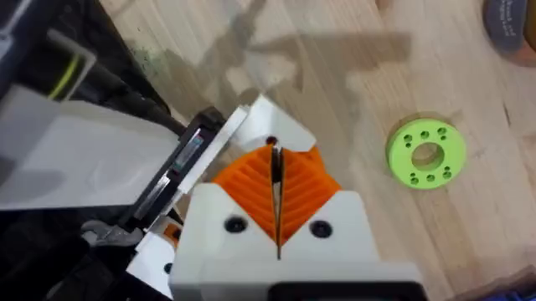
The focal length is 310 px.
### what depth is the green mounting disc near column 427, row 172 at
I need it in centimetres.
That's 37.5 centimetres.

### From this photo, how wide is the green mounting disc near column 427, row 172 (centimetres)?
roughly 8.9 centimetres

